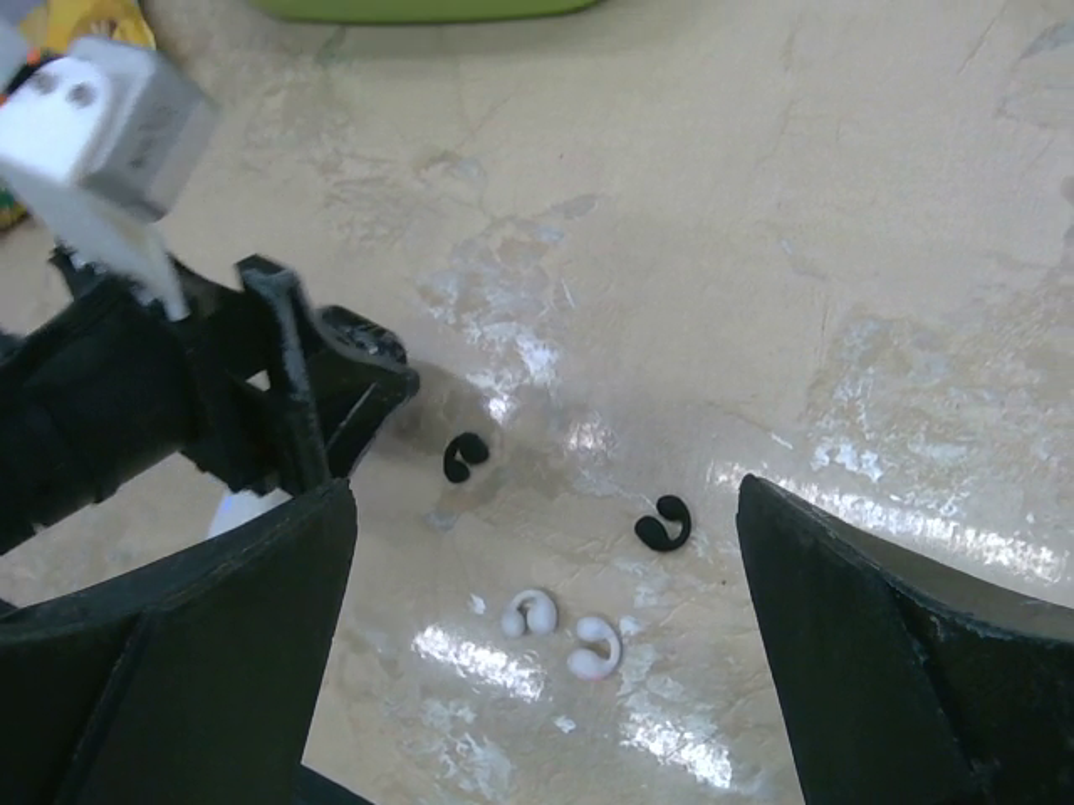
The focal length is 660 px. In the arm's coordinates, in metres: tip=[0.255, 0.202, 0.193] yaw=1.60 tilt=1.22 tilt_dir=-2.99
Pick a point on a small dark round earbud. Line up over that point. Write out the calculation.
Small dark round earbud: pixel (673, 510)
Going straight down, the gripper lands at: (668, 564)
Error right in the picture ≈ 0.006 m
Error up in the picture ≈ 0.024 m
Picture right, in the arm's axes = (cos(yaw), sin(yaw)) = (cos(1.60), sin(1.60)) = (-0.029, 1.000)
Picture up, in the arm's axes = (-sin(yaw), cos(yaw)) = (-1.000, -0.029)
Move = error right × picture right + error up × picture up = 0.006 × (-0.029, 1.000) + 0.024 × (-1.000, -0.029) = (-0.024, 0.005) m
New position = tip + move = (0.255, 0.202) + (-0.024, 0.005) = (0.231, 0.207) m
Distance to move = √((-0.024)² + 0.005²) = 0.025 m
Lined up before the move (within 0.02 m)? 0.025 ≥ 0.02, so no
